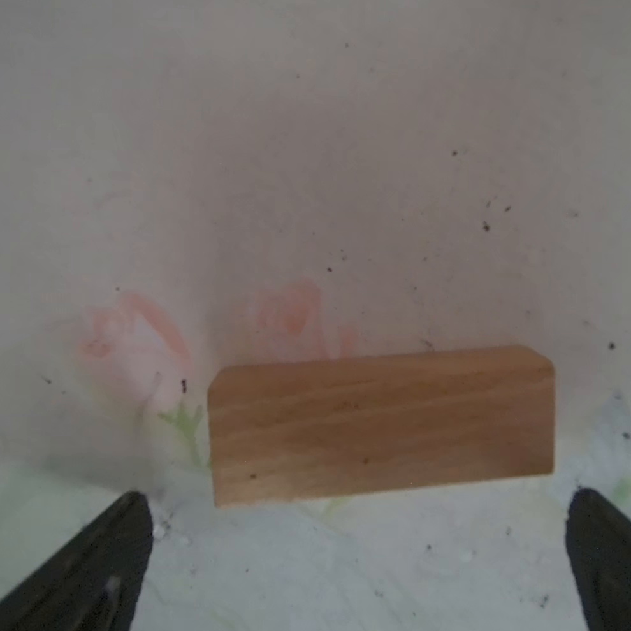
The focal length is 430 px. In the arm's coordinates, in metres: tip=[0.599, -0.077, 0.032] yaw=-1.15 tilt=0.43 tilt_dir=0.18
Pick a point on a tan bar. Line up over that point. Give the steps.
Tan bar: pixel (381, 426)
Where the gripper would land: (352, 488)
Error right in the picture: about 0.005 m
Error up in the picture: about 0.020 m
Picture right, in the arm's axes = (cos(yaw), sin(yaw)) = (cos(-1.15), sin(-1.15)) = (0.408, -0.913)
Picture up, in the arm's axes = (-sin(yaw), cos(yaw)) = (0.913, 0.408)
Move = error right * picture right + error up * picture up = 0.005 * (0.408, -0.913) + 0.020 * (0.913, 0.408) = (0.020, 0.004) m
New position = tip + move = (0.599, -0.077) + (0.020, 0.004) = (0.619, -0.073) m
Length of the move = sqrt(0.020^2 + 0.004^2) = 0.02040 m
Lined up before moving (within 0.02 m)? 0.02040 >= 0.02, so no
